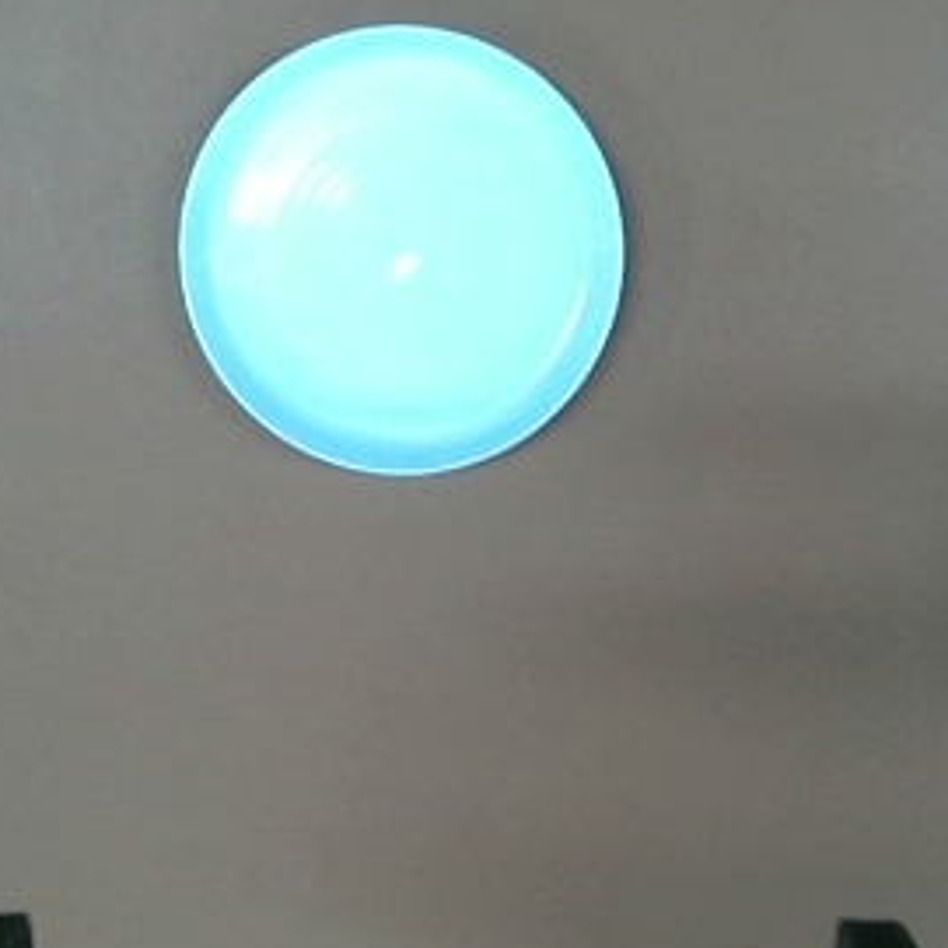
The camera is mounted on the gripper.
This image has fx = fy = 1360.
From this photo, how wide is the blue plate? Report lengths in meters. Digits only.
0.187
